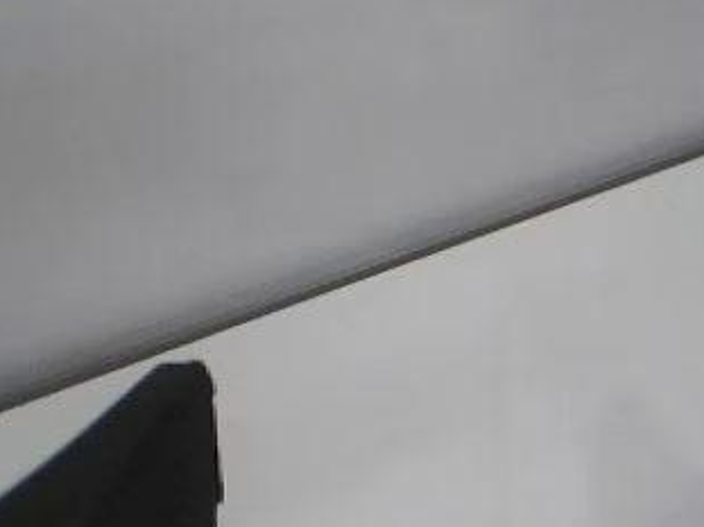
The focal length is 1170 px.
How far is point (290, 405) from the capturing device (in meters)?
0.378

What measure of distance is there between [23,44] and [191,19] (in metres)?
0.042

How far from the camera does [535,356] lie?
37.9cm

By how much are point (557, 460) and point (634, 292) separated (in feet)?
0.223

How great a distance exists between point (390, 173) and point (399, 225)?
3.3 cm

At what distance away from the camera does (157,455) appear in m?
0.105

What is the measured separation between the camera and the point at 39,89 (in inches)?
12.44

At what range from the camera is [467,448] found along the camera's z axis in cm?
36.2

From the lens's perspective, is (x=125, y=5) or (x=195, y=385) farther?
(x=125, y=5)

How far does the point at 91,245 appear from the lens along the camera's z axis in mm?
375

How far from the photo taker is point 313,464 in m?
0.365

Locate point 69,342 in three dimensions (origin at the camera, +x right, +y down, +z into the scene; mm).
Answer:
(-96, 27, 418)

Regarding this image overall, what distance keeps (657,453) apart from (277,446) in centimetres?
11.7

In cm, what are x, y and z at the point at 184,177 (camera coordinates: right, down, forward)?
(-5.1, -2.6, 36.4)

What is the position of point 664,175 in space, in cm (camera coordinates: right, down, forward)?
(11.5, -3.2, 42.2)

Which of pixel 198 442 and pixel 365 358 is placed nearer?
pixel 198 442

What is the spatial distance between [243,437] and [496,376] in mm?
81

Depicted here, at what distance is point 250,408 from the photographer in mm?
378

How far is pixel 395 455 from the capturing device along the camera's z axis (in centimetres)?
36.3

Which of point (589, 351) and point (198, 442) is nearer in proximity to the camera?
point (198, 442)

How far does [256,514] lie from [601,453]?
0.342 ft
